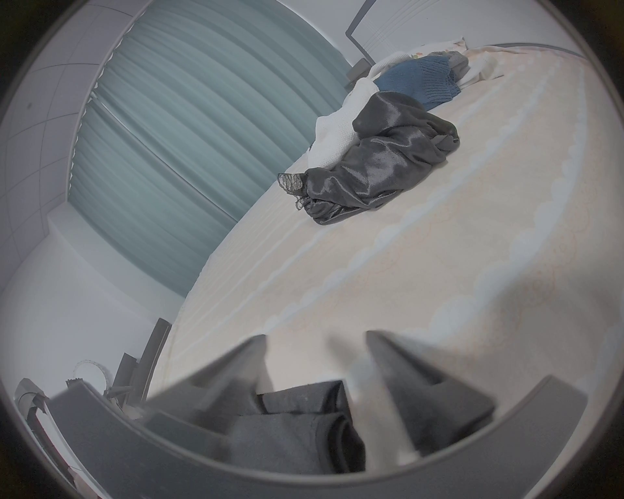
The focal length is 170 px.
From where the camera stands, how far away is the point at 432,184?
124 millimetres

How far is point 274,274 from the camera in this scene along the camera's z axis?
0.765 feet

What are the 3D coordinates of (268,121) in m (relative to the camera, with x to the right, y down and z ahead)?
(-0.345, -1.022, 1.120)

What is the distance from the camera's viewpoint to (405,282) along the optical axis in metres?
0.10

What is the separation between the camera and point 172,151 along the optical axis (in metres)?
1.10

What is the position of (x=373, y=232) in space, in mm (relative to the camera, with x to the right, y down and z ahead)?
(55, -16, 145)

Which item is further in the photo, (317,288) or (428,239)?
(317,288)

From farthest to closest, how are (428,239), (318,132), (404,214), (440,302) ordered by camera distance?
1. (318,132)
2. (404,214)
3. (428,239)
4. (440,302)

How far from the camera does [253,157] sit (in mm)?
1270

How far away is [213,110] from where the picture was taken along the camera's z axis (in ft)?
3.25

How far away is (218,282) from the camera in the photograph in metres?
0.48

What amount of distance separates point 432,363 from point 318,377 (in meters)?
0.07

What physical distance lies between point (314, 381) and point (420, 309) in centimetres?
8.3

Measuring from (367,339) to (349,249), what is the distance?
8.3cm

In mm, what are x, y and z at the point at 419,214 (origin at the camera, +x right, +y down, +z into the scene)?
(85, -28, 118)

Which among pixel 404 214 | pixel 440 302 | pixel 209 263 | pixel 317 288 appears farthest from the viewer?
pixel 209 263

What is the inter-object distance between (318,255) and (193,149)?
64.82 inches

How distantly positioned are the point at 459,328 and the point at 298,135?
4.990 feet

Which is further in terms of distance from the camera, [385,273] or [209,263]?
[209,263]

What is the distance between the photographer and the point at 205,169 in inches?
49.42

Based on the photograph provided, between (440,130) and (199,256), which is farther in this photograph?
(199,256)

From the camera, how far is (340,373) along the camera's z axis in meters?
0.09

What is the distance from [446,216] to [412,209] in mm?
32
